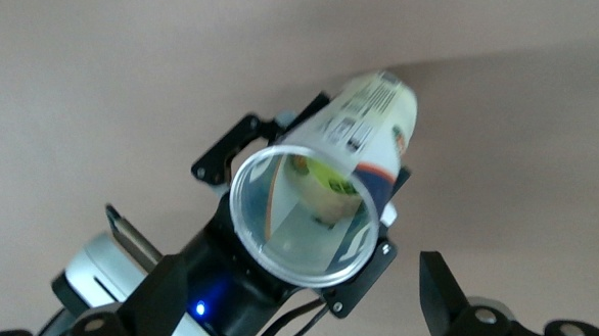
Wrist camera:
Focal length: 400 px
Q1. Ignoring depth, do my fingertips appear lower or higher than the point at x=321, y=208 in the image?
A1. The fingertips are lower in the image.

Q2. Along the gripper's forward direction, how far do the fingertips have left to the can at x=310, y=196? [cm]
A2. Around 7.1 cm forward.

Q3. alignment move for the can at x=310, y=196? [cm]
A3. It needs 0.0 cm right and 0.4 cm up.

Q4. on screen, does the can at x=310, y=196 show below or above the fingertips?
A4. In the camera image, the can at x=310, y=196 is above the fingertips.

